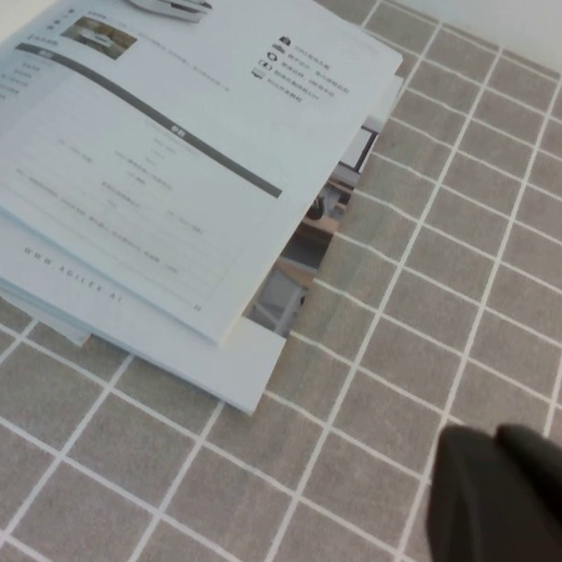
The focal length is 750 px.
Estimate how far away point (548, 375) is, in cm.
40.2
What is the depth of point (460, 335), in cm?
40.7
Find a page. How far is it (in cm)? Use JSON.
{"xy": [159, 130], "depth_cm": 42.9}
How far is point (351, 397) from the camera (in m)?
0.370
